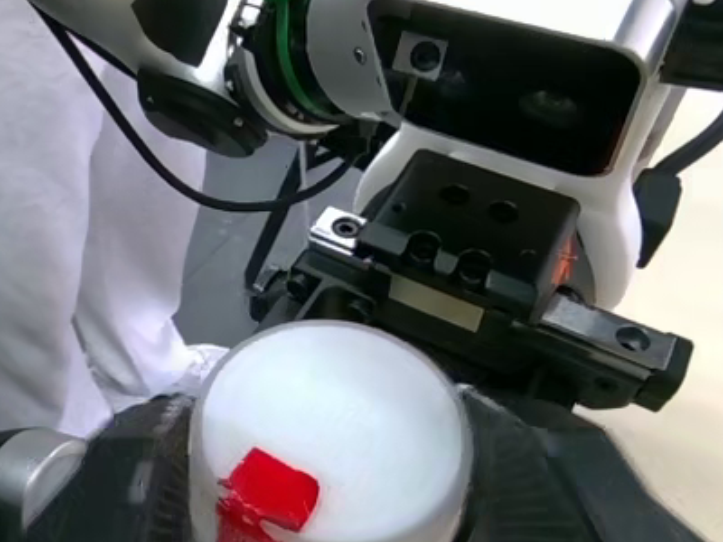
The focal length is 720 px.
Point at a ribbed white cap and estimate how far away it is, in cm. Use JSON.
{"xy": [337, 401], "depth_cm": 9.4}
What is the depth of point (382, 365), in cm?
10.0
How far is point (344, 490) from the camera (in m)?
0.08
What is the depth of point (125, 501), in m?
0.07
